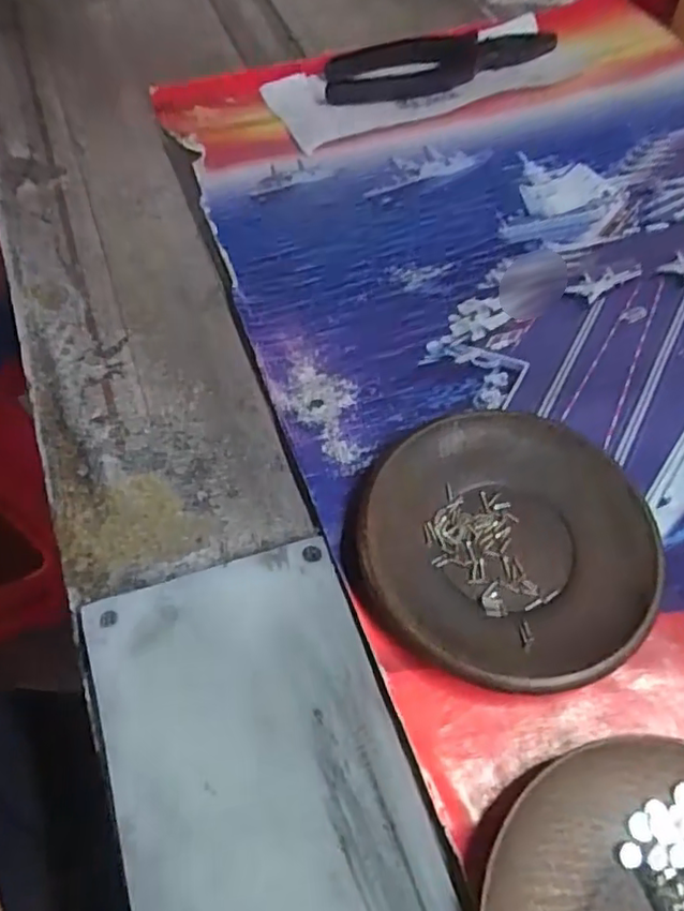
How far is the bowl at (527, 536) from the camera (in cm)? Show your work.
Edge pixels: (354, 552), (663, 552)
Actual span across the line of sight ~ 12.1 cm
Span in pixels = 663 - 354 = 309 px
Focal length ~ 670 px
Depth = focal length * actual span / span in pixels = 670 * 12.1 / 309 = 26.2 cm
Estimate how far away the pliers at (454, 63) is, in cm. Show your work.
Edge pixels: (324, 82), (557, 44)
Actual span across the line of sight ~ 15.6 cm
Span in pixels = sqrt((557 - 324)**2 + (82 - 44)**2) = 236 px
Depth = focal length * actual span / span in pixels = 670 * 15.6 / 236 = 44.3 cm
